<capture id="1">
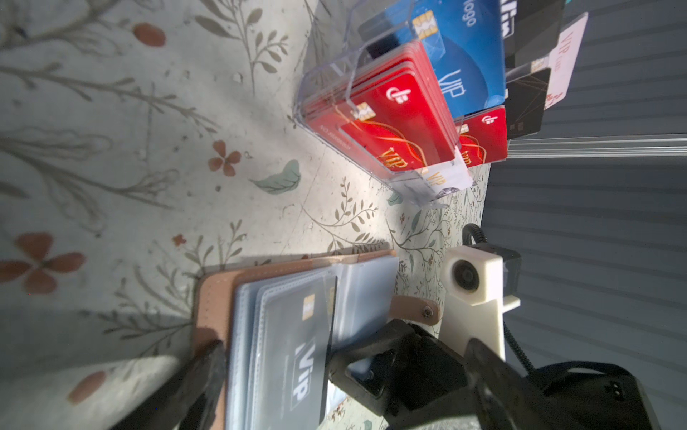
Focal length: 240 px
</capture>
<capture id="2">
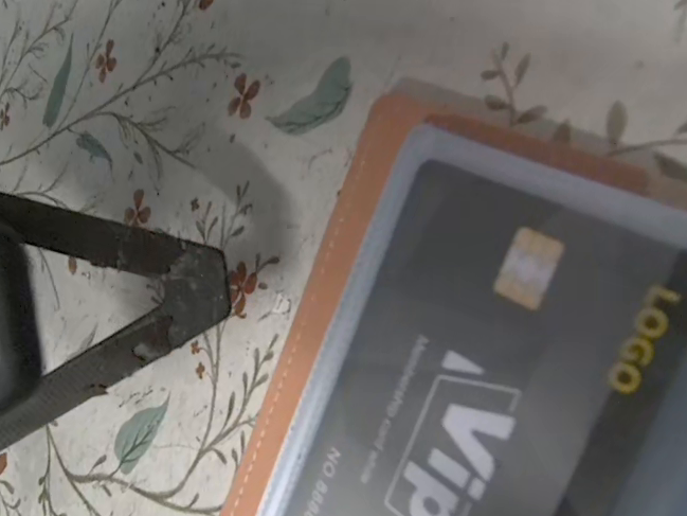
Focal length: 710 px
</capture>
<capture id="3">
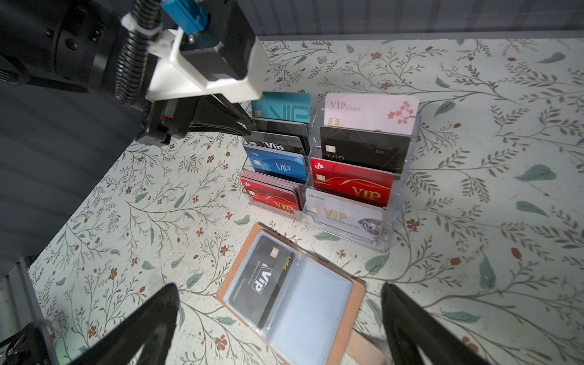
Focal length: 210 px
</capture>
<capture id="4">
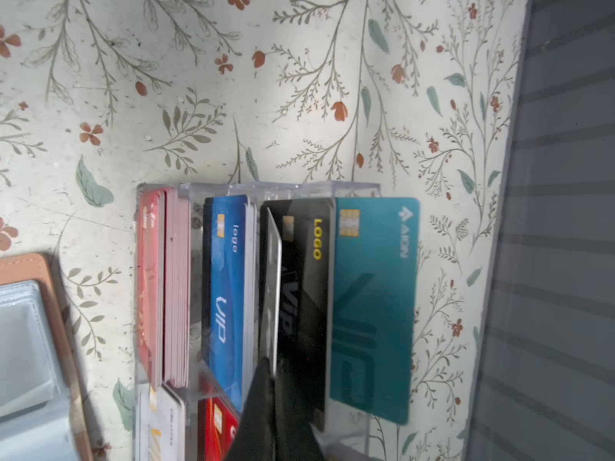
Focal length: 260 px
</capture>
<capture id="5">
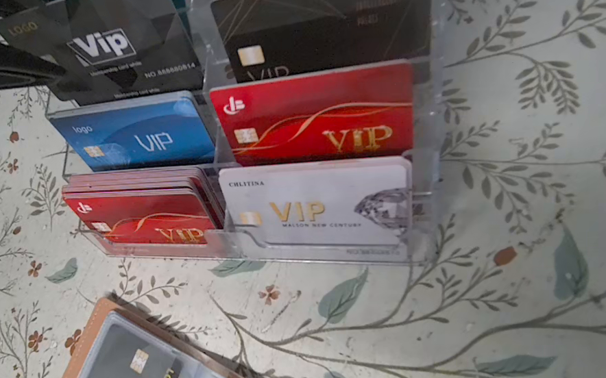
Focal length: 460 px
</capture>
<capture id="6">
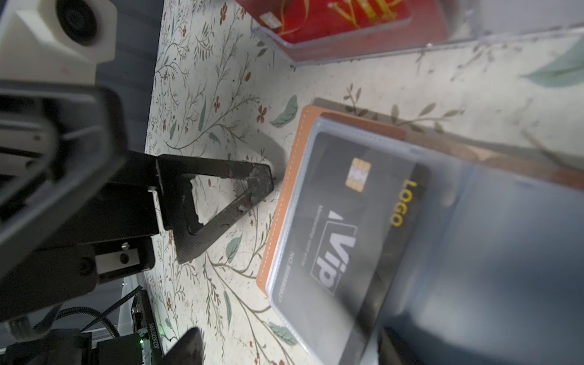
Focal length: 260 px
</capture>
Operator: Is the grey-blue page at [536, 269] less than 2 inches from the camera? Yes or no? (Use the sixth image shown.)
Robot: no
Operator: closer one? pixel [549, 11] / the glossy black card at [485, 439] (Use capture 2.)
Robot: glossy black card at [485, 439]
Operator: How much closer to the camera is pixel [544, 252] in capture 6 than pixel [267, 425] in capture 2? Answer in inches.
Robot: 4.0
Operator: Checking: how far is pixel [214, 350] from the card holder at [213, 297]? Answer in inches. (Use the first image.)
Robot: 0.7
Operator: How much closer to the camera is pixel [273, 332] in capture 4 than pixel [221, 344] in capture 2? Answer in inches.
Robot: 3.6
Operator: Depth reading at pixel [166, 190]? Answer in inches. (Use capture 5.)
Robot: 9.0
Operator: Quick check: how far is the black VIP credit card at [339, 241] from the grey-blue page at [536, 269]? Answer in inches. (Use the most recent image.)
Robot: 2.3
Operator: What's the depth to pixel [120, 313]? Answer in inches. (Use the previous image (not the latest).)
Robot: 10.3
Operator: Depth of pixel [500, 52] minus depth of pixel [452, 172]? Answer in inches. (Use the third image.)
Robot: 1.9
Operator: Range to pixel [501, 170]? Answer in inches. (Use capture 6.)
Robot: 2.7
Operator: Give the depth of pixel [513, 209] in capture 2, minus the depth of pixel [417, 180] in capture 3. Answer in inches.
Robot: -5.5
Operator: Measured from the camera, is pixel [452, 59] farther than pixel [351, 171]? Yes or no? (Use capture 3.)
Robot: yes
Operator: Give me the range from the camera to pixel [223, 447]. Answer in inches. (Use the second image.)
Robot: 7.2
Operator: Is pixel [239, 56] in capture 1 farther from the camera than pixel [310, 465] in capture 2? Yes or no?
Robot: no
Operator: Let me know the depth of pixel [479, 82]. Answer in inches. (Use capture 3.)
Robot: 11.7
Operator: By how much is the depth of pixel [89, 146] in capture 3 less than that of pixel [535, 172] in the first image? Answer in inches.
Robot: 8.2
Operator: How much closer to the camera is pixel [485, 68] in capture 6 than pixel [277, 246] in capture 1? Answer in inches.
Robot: 1.4
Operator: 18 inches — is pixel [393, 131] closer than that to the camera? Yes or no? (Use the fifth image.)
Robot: yes
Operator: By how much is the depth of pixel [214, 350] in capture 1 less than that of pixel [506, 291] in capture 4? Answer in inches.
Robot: 10.7
